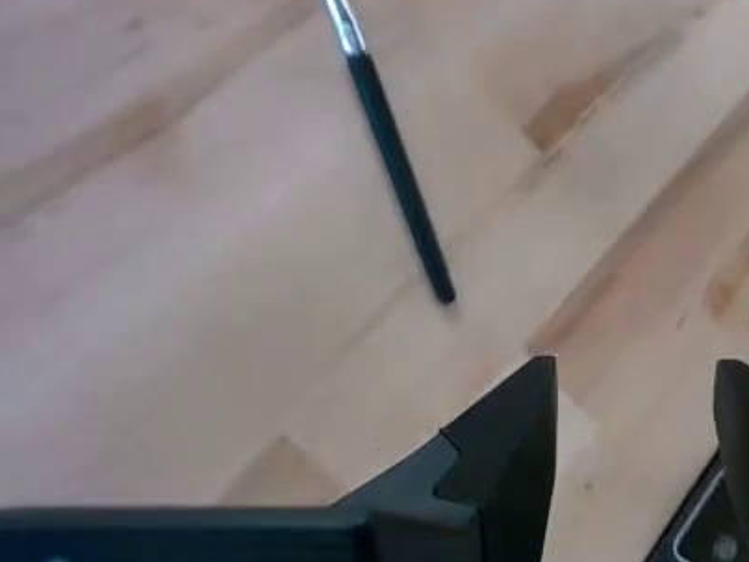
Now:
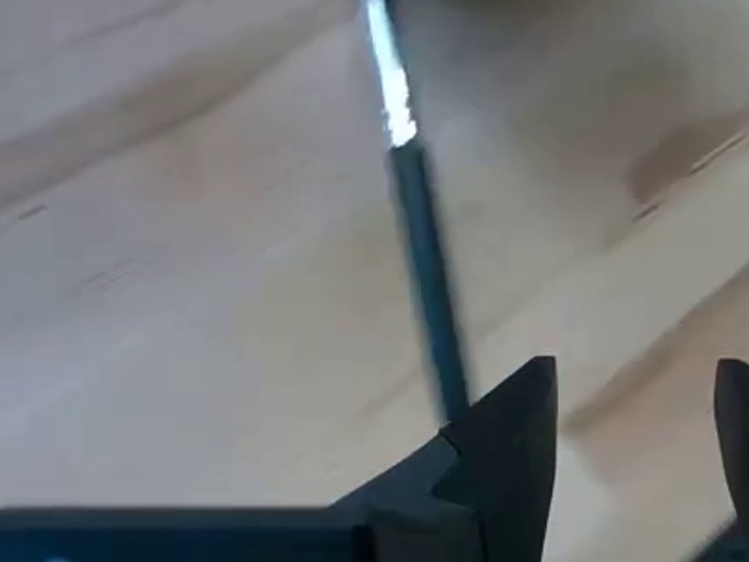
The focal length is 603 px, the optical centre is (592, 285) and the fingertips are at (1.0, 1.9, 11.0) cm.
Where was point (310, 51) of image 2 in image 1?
[265, 54]
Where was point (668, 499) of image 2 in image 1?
[650, 423]
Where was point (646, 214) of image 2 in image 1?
[552, 159]
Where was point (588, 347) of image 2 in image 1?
[542, 272]
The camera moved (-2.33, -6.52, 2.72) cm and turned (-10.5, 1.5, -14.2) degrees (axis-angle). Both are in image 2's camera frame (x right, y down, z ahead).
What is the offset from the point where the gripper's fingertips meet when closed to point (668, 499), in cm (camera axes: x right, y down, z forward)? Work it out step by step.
Match in image 1: (650, 423)
Lens distortion: small
Corrected for the turn = (650, 423) rotated by (10.5, -1.5, 14.2) degrees = (612, 319)
Shift in y = 319 - 499 = -180 px
Pixels from centre = 319 - 285 = 34 px
Depth = (focal length * move down - pixels from centre * move ahead) / shift = (603 * (-6.52) - 34 * 2.72) / (-180) = (-3931.56 - 92.48) / (-180) = -4024.04 / (-180) = 22.4 cm
Right of the camera = (x - centre x) * depth / focal length = (668 - 592) * 22.4 / 603 = 2.8 cm
Down from the camera = (y - centre y) * depth / focal length = (499 - 285) * 22.4 / 603 = 7.9 cm
From the fingertips = (right, down, depth) - fingertips = (2.8, 7.9, 22.4) - (1.0, 1.9, 11.0) = (1.8, 6.0, 11.4) cm
Would closing now pinch that exact spot? no
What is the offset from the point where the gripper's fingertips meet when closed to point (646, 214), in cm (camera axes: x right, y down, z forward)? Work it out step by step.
Match in image 1: (552, 159)
Lens distortion: small
Corrected for the turn = (552, 159) rotated by (10.5, -1.5, 14.2) degrees = (582, 30)
Shift in y = 30 - 214 = -184 px
Pixels from centre = 30 - 285 = -255 px
Depth = (focal length * move down - pixels from centre * move ahead) / shift = (603 * (-6.52) - (-255) * 2.72) / (-184) = (-3931.56 - (-693.6)) / (-184) = -3237.96 / (-184) = 17.6 cm
Right of the camera = (x - centre x) * depth / focal length = (646 - 592) * 17.6 / 603 = 1.6 cm
Down from the camera = (y - centre y) * depth / focal length = (214 - 285) * 17.6 / 603 = -2.1 cm
From the fingertips = (right, down, depth) - fingertips = (1.6, -2.1, 17.6) - (1.0, 1.9, 11.0) = (0.6, -4.0, 6.6) cm
Would closing now pinch that exact spot? no
